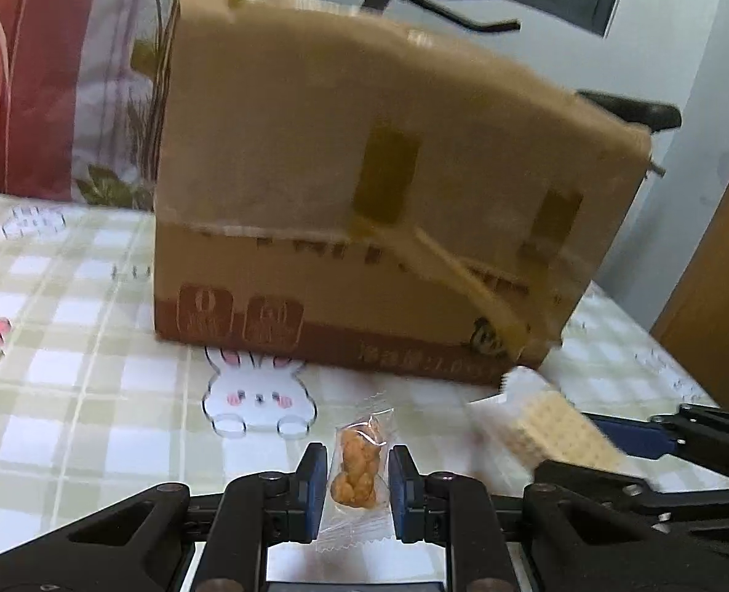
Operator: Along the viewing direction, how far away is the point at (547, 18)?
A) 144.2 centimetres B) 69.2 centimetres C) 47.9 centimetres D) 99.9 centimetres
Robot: D)
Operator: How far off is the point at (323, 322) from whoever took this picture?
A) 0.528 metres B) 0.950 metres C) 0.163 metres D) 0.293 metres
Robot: D)
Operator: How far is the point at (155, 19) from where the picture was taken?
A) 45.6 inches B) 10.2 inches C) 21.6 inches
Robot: C)
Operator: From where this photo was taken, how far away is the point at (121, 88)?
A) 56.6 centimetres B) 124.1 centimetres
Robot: A)
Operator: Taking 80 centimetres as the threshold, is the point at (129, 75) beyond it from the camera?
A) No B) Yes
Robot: A)
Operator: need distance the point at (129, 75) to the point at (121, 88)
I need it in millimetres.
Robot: 23 millimetres
